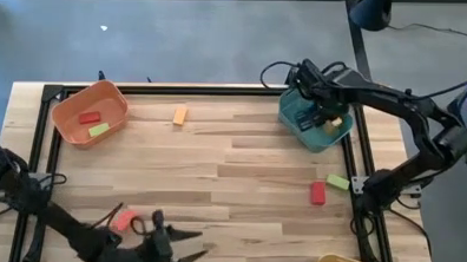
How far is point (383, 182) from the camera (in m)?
0.89
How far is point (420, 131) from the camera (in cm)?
69.2
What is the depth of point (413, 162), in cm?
76.9
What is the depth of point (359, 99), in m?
0.80
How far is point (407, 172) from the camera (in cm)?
80.2
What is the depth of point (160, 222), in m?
0.81
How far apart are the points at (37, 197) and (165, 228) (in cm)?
28.1
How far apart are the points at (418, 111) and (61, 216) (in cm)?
69.0
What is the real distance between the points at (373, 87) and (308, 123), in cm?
24.4
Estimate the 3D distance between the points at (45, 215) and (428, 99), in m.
0.74
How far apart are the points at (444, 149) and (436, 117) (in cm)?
7.6
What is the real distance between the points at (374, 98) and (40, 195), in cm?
67.2
